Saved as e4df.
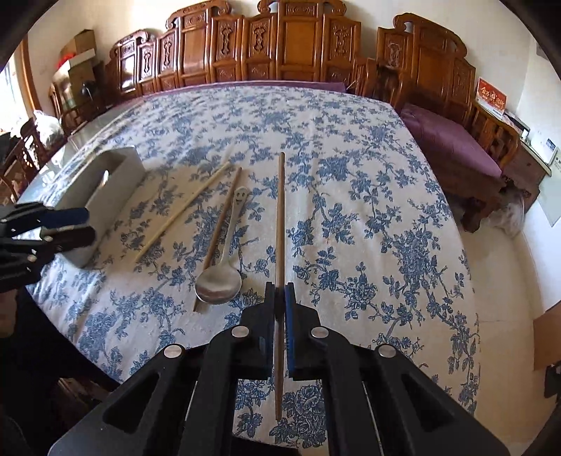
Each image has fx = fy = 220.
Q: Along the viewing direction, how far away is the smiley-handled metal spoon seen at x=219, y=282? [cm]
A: Approximately 19.1 cm
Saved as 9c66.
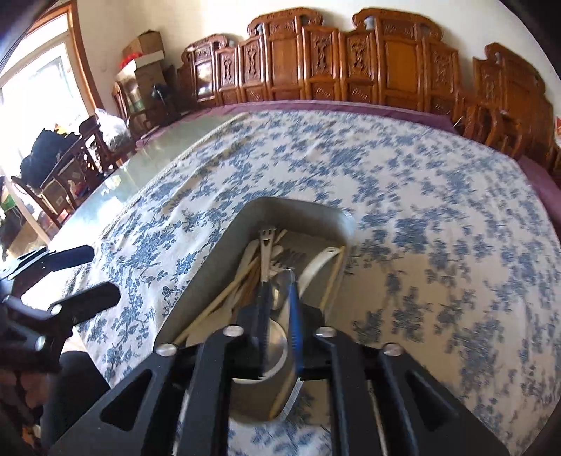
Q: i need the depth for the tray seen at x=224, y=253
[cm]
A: Approximately 22.0 cm
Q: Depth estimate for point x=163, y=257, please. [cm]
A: Approximately 28.4 cm
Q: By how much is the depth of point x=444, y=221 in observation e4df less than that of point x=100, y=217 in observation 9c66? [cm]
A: 17.3 cm
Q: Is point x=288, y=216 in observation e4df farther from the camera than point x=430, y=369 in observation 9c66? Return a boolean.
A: True
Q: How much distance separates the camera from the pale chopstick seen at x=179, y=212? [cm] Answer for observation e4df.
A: Approximately 25.2 cm
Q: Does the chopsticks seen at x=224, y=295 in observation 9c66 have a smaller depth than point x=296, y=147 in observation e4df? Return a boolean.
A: True
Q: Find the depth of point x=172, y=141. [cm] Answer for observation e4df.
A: Approximately 37.6 cm
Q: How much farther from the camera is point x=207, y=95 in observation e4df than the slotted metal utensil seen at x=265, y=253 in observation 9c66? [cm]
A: 33.1 cm
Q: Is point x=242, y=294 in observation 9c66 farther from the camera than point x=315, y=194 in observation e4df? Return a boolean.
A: False
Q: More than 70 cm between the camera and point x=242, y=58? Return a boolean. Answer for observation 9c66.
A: True
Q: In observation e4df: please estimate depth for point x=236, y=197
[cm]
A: Approximately 26.5 cm
